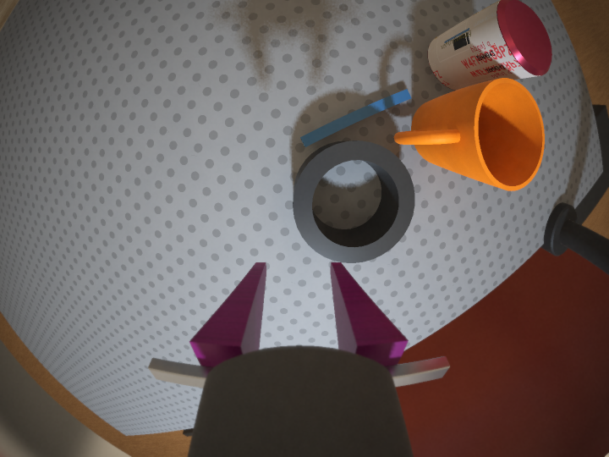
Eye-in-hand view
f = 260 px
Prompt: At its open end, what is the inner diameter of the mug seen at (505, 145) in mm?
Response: approx. 76 mm

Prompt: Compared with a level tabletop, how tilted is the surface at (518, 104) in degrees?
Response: approx. 89 deg

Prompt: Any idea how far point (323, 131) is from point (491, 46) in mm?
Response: approx. 166 mm

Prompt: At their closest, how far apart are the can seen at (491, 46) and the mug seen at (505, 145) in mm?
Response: approx. 11 mm

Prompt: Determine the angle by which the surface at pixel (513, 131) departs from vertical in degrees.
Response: approx. 2 deg

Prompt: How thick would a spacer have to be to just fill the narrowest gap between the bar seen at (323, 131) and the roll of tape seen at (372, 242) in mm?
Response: approx. 7 mm

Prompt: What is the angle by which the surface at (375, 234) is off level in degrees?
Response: approx. 90 deg

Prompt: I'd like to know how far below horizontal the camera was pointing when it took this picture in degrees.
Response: approx. 71 deg

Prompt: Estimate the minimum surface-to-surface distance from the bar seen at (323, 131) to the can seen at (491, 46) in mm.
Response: approx. 43 mm

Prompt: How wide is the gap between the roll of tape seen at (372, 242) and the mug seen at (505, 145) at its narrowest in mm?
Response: approx. 9 mm

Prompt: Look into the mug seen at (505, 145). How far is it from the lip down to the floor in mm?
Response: approx. 108 mm

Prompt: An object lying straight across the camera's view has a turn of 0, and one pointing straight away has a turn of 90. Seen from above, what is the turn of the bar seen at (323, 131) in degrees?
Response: approx. 28 deg

